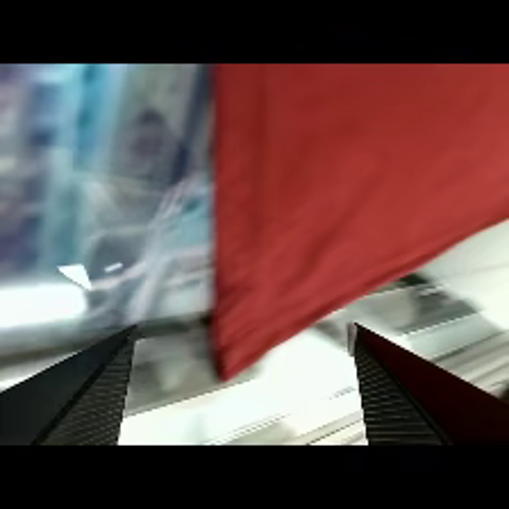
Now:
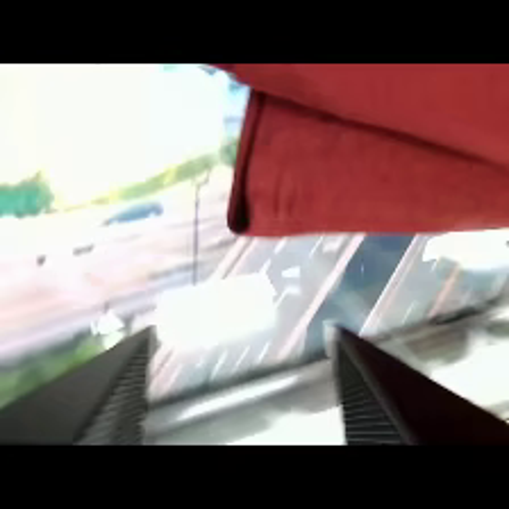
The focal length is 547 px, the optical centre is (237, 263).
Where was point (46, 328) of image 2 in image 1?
out of view
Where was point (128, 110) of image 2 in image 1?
out of view
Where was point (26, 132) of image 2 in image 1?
out of view
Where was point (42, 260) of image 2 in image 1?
out of view
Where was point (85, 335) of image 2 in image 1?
out of view
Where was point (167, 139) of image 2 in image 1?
out of view
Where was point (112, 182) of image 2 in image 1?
out of view
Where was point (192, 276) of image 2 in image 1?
out of view
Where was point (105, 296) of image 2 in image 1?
out of view
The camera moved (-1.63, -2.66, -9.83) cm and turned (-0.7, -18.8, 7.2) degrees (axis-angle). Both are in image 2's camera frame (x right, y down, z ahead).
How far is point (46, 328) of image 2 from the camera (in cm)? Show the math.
Match in image 1: out of view, so can't triangulate
Estimated depth ≈ 20.5 cm
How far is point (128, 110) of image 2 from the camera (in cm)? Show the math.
Match in image 1: out of view, so can't triangulate
Estimated depth ≈ 17.2 cm
